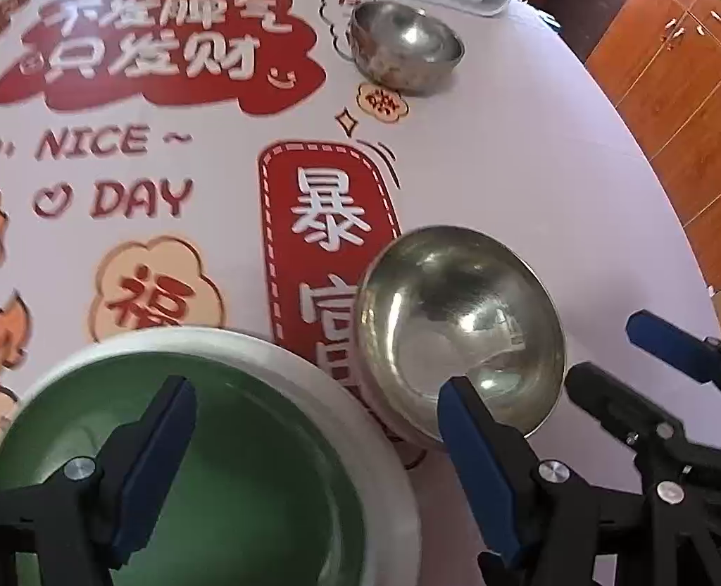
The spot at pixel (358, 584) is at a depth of 173 millimeters.
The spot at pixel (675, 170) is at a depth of 1470 millimeters.
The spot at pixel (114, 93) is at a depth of 293 millimeters.
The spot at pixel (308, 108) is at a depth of 341 millimeters.
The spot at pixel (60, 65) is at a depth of 292 millimeters.
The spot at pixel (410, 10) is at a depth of 369 millimeters.
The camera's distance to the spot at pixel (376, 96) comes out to 373 millimeters.
